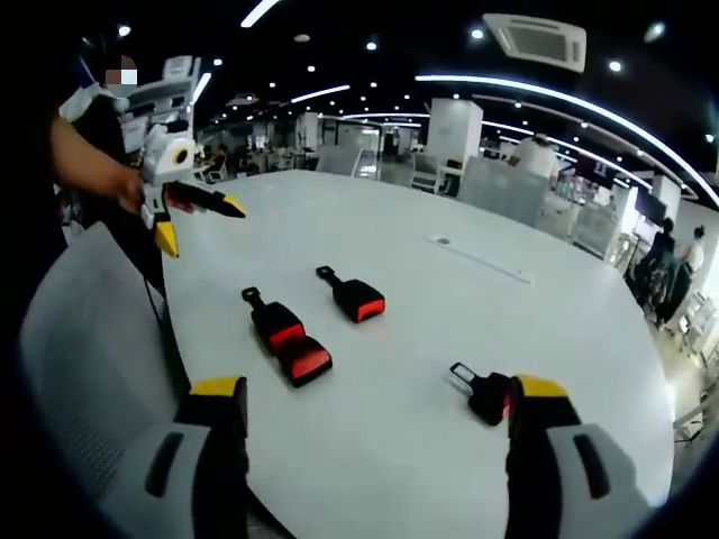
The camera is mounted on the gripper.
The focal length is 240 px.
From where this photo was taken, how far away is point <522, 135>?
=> 447.8 centimeters
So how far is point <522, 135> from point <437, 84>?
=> 273.1 centimeters
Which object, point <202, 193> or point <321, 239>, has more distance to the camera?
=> point <321, 239>
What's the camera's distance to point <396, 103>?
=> 512.6 centimeters
